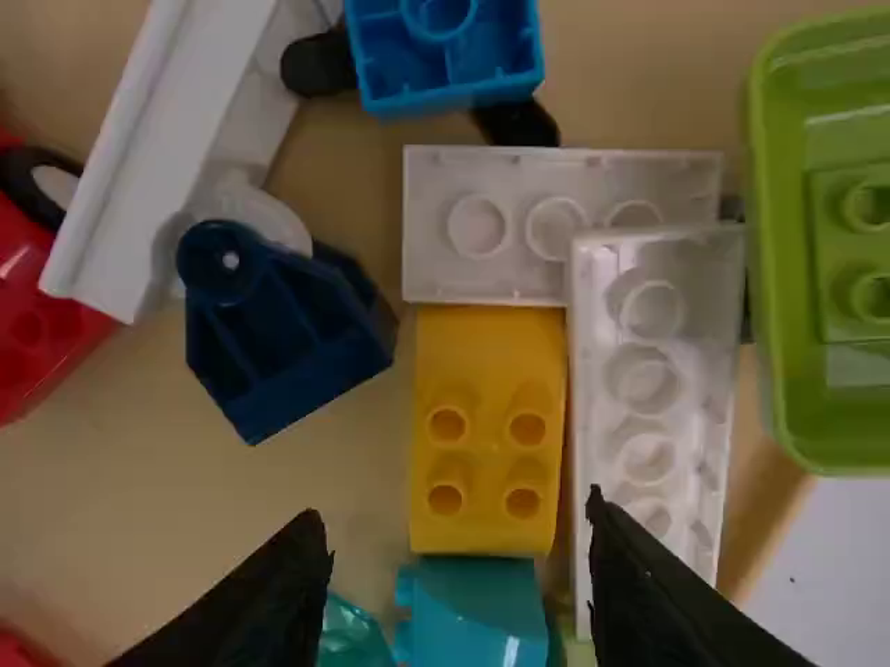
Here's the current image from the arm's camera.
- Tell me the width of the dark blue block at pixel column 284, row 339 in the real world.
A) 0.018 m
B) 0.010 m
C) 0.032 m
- C
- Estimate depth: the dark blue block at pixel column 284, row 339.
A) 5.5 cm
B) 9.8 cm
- B
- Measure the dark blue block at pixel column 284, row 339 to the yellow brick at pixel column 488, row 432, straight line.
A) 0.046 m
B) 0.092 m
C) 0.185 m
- A
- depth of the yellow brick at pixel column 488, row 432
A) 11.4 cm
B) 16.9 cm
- A
